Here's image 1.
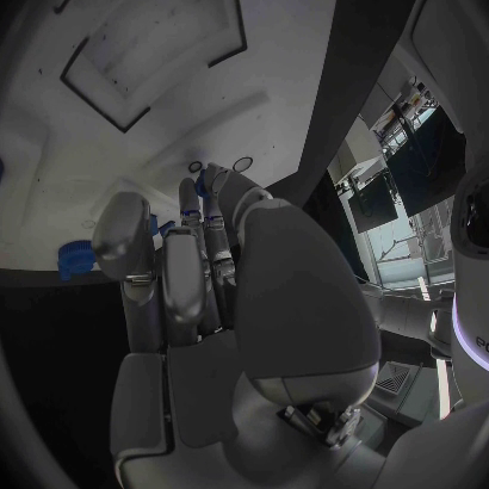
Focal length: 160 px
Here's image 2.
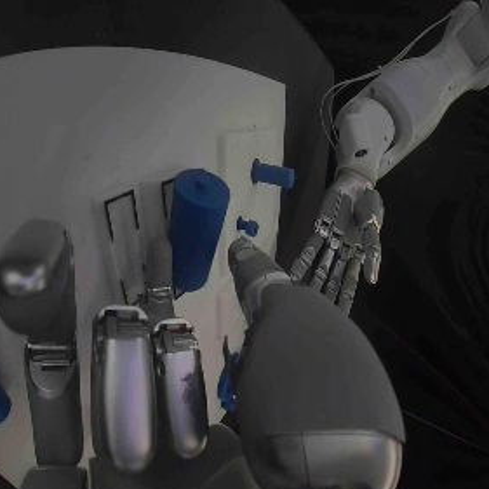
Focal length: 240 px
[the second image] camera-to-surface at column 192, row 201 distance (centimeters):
12.1
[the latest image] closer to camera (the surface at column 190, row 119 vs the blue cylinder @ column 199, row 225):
blue cylinder @ column 199, row 225
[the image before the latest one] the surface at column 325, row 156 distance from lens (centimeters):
24.0
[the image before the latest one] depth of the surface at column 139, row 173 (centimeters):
10.5
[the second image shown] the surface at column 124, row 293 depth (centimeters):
13.2
